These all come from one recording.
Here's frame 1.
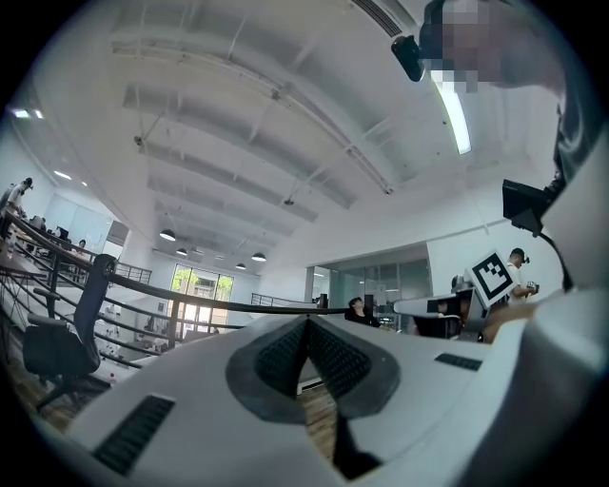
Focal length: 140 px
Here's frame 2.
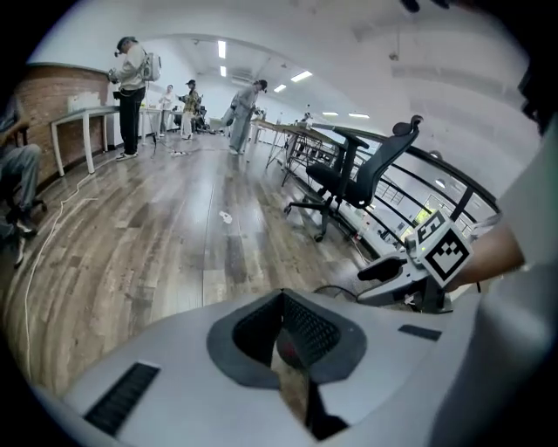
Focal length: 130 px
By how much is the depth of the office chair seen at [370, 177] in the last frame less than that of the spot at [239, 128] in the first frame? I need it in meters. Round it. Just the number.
1.3
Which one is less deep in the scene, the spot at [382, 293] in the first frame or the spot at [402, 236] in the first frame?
spot at [402, 236] in the first frame
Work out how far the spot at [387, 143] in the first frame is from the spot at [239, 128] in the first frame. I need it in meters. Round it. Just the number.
2.6
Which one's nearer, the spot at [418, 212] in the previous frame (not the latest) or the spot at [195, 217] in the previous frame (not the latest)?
spot at [418, 212] in the previous frame (not the latest)
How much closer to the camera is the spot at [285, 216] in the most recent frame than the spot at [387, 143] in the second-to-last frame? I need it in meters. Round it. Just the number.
0.8
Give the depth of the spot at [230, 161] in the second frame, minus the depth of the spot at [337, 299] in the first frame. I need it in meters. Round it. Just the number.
-3.5
